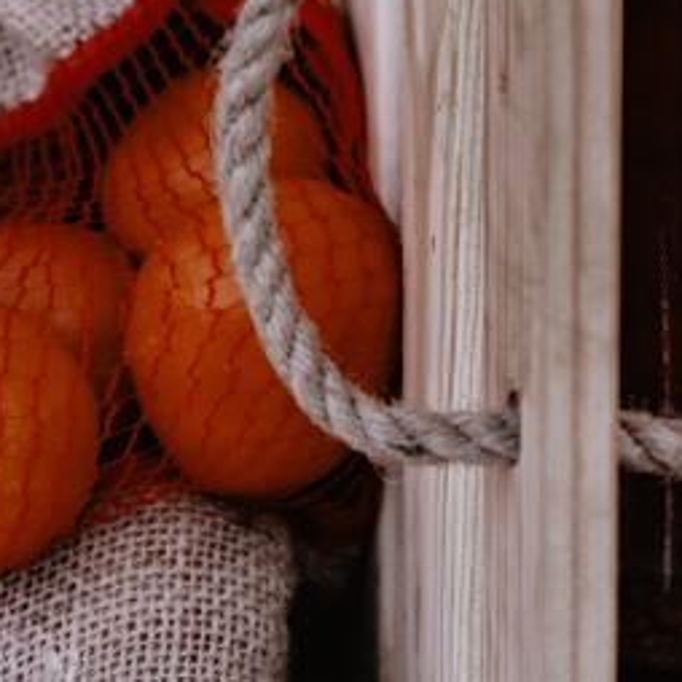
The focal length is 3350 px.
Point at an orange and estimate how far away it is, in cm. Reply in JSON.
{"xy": [229, 358], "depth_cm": 69.3}
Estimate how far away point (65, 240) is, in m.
0.739
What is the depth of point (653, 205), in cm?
65.0
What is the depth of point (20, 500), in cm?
68.5
